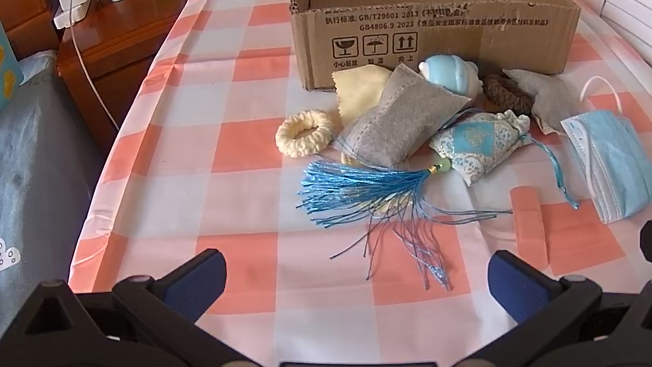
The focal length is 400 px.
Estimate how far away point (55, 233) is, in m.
0.414
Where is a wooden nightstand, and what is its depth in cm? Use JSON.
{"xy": [121, 38], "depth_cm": 57.7}
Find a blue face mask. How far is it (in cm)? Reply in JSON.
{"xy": [624, 181], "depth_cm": 23.5}
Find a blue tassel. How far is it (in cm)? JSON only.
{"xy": [382, 196], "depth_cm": 26.2}
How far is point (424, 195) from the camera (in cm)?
26.3
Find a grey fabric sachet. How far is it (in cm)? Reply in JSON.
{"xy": [411, 108], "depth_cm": 27.5}
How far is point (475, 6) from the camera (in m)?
0.295
